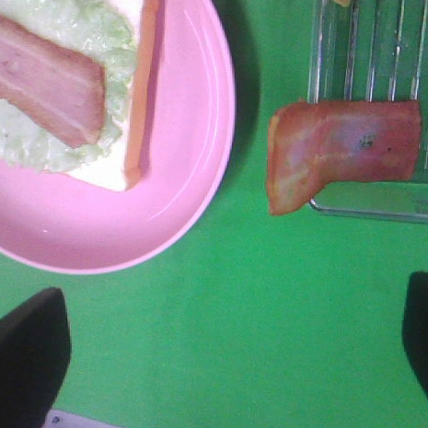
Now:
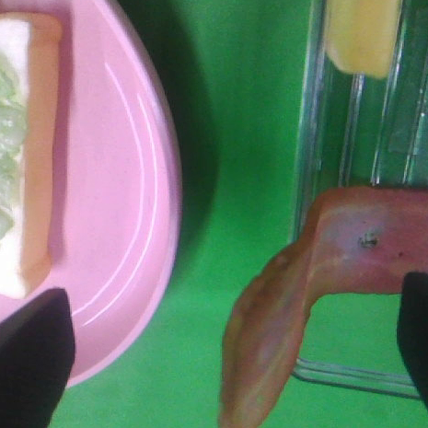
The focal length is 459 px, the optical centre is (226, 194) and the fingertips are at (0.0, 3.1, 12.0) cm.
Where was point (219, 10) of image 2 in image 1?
out of view
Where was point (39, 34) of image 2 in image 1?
[148, 3]
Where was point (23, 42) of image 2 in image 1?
[139, 7]
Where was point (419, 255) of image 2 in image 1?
[402, 149]
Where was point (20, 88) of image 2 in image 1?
[135, 37]
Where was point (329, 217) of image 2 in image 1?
[336, 120]
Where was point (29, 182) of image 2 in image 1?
[135, 103]
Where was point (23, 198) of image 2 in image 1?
[130, 114]
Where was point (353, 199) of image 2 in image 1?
[354, 109]
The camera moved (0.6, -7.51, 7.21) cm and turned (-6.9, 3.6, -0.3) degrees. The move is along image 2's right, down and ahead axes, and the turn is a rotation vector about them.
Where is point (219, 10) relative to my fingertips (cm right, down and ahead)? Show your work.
Same point in image 1: out of view, so can't triangulate
Depth: about 15.9 cm
Right of the camera = (x - centre x) * depth / focal length = (219 - 226) * 15.9 / 459 = -0.2 cm
Down from the camera = (y - centre y) * depth / focal length = (10 - 194) * 15.9 / 459 = -6.4 cm
From the fingertips = (right, down, depth) - fingertips = (-0.2, -6.4, 15.9) - (0.0, 3.1, 12.0) = (-0.2, -9.5, 3.9) cm
Between the fingers? no
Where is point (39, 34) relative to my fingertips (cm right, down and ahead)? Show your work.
Same point in image 1: (148, 3)
Lens distortion: small
Without the rotation = (148, 3) rotated by (6.9, -3.6, 0.3) degrees = (113, -69)
Disparity in y = -69 - 34 = -103 px
Pixels from centre = -69 - 194 = -263 px
Depth = (focal length * move down - pixels from centre * move ahead) / disparity = (459 * (-7.51) - (-263) * 7.21) / (-103) = (-3447.09 - (-1896.23)) / (-103) = -1550.86 / (-103) = 15.1 cm
Right of the camera = (x - centre x) * depth / focal length = (39 - 226) * 15.1 / 459 = -6.2 cm
Down from the camera = (y - centre y) * depth / focal length = (34 - 194) * 15.1 / 459 = -5.3 cm
From the fingertips = (right, down, depth) - fingertips = (-6.2, -5.3, 15.1) - (0.0, 3.1, 12.0) = (-6.2, -8.4, 3.1) cm
Between the fingers? no
